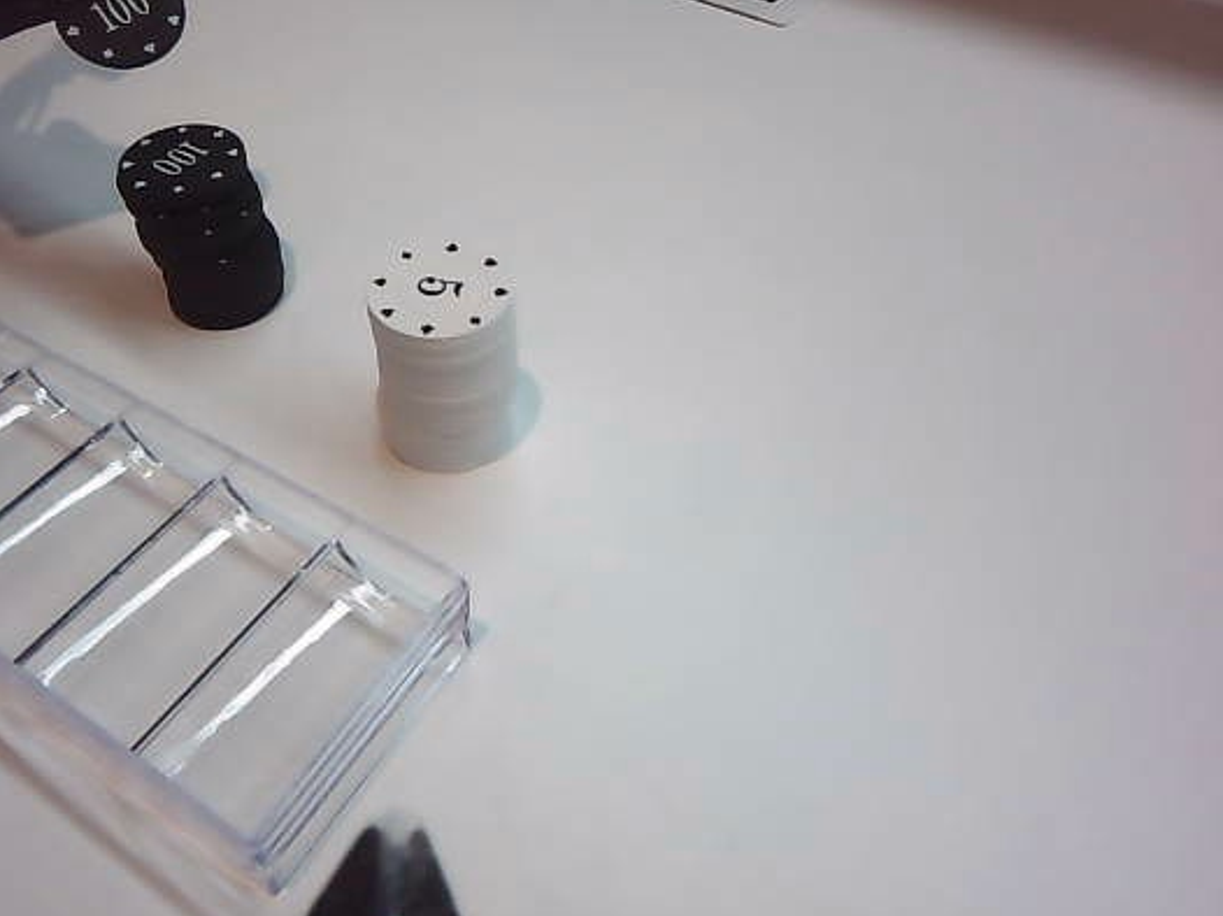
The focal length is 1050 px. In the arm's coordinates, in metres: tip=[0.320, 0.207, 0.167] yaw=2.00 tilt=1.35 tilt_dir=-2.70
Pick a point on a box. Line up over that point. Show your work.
Box: at (87, 566)
Where the gripper would land: below the image
Gap right in the image: about -0.110 m
Gap up in the image: about 0.135 m
Image right, in the arm's axes = (cos(yaw), sin(yaw)) = (cos(2.00), sin(2.00)) = (-0.416, 0.909)
Image up, in the arm's axes = (-sin(yaw), cos(yaw)) = (-0.909, -0.416)
Move = gap right * image right + gap up * image up = -0.110 * (-0.416, 0.909) + 0.135 * (-0.909, -0.416) = (-0.077, -0.156) m
New position = tip + move = (0.320, 0.207) + (-0.077, -0.156) = (0.243, 0.051) m
Distance to move = sqrt((-0.077)^2 + (-0.156)^2) = 0.174 m
Already lined up (within 0.02 m)? 0.174 >= 0.02, so no
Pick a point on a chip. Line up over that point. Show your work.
Chip: at (124, 17)
Where the gripper would land: below the image
Gap right in the image: about -0.112 m
Gap up in the image: about 0.274 m
Image right, in the arm's axes = (cos(yaw), sin(yaw)) = (cos(2.00), sin(2.00)) = (-0.416, 0.909)
Image up, in the arm's axes = (-sin(yaw), cos(yaw)) = (-0.909, -0.416)
Move = gap right * image right + gap up * image up = -0.112 * (-0.416, 0.909) + 0.274 * (-0.909, -0.416) = (-0.202, -0.216) m
New position = tip + move = (0.320, 0.207) + (-0.202, -0.216) = (0.118, -0.009) m
Distance to move = sqrt((-0.202)^2 + (-0.216)^2) = 0.296 m
Already lined up (within 0.02 m)? 0.296 >= 0.02, so no
